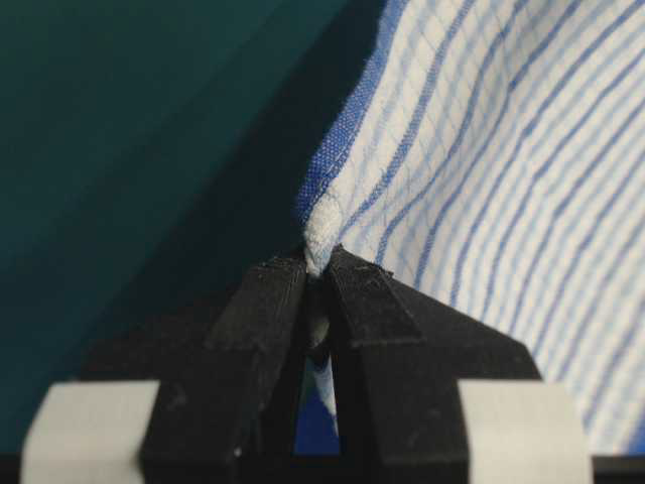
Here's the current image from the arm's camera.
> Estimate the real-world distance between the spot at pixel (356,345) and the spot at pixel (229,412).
The Euclidean distance from the spot at pixel (356,345) to the spot at pixel (229,412) measures 2.6 centimetres.
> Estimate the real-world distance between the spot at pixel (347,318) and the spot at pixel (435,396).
The Euclidean distance from the spot at pixel (347,318) to the spot at pixel (435,396) measures 3.1 centimetres.
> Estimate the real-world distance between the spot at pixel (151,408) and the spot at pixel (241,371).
The Euclidean distance from the spot at pixel (151,408) to the spot at pixel (241,371) measures 1.5 centimetres.
